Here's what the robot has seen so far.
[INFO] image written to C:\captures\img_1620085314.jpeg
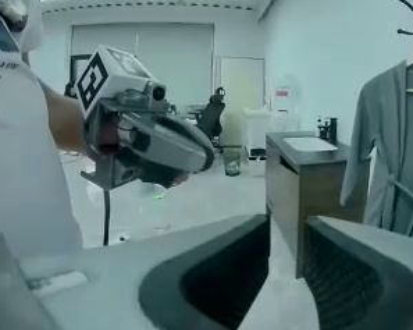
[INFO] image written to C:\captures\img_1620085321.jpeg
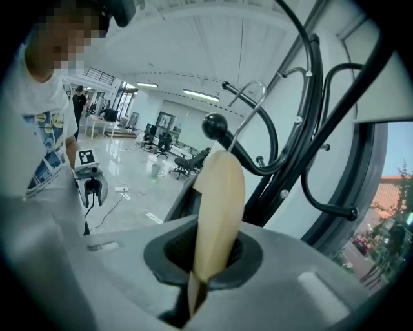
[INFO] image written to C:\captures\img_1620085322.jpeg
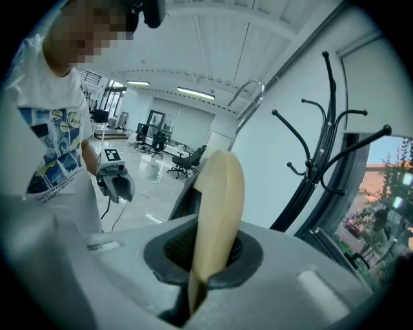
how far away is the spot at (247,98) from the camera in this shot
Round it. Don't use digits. two hundred nineteen centimetres
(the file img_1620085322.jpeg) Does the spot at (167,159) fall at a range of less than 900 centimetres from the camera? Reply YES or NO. YES
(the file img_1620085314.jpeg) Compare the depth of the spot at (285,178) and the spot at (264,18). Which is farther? the spot at (264,18)
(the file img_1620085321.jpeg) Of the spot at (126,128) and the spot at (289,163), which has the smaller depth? the spot at (289,163)
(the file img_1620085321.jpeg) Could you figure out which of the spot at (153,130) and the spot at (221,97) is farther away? the spot at (153,130)
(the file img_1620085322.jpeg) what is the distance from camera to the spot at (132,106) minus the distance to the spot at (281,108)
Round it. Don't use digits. three hundred twenty-two centimetres
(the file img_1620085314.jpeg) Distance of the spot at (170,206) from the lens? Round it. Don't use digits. two hundred twenty-five centimetres
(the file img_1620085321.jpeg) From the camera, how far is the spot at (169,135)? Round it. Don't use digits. three hundred forty-four centimetres
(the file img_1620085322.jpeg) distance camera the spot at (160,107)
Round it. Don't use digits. four hundred twenty-one centimetres
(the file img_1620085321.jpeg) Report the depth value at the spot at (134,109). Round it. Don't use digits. four hundred seventy-two centimetres
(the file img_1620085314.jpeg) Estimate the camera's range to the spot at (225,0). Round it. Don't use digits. three hundred forty-four centimetres
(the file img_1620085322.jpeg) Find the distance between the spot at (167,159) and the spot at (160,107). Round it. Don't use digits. two hundred seventy-eight centimetres
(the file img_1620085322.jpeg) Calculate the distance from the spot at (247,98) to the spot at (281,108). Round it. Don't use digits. one hundred sixty-five centimetres
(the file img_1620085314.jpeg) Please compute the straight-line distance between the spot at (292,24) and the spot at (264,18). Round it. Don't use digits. one hundred eighty centimetres
